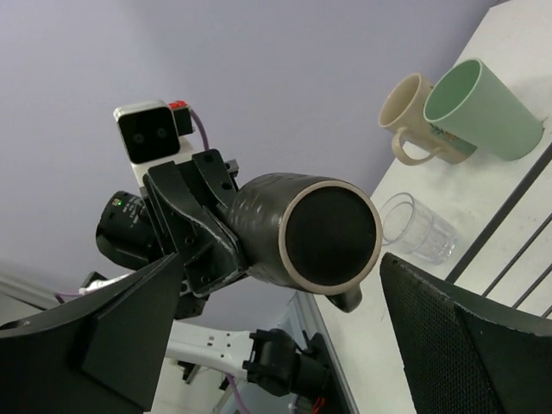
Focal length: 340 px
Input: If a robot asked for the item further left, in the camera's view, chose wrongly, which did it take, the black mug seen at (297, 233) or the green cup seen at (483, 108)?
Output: The green cup
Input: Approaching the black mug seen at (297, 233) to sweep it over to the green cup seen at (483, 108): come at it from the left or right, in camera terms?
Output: Left
